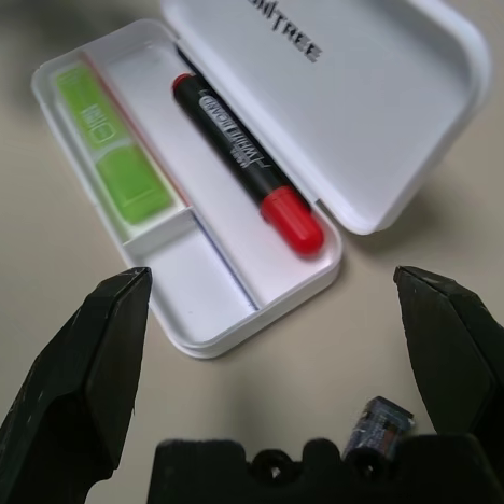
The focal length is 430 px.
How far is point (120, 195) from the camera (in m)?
0.20
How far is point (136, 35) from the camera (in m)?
0.26
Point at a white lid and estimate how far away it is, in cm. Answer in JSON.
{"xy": [358, 96], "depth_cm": 15.5}
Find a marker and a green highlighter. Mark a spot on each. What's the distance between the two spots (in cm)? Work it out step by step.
Marker: pixel (283, 207), depth ~ 19.1 cm
Green highlighter: pixel (140, 194), depth ~ 20.3 cm
Gap across the image ~ 6.8 cm
Depth gap = 20.3 - 19.1 = 1.2 cm
Total distance = sqrt(gap across the image**2 + depth gap**2) = sqrt(6.8**2 + 1.2**2) = 6.9 cm
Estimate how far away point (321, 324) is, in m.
0.18
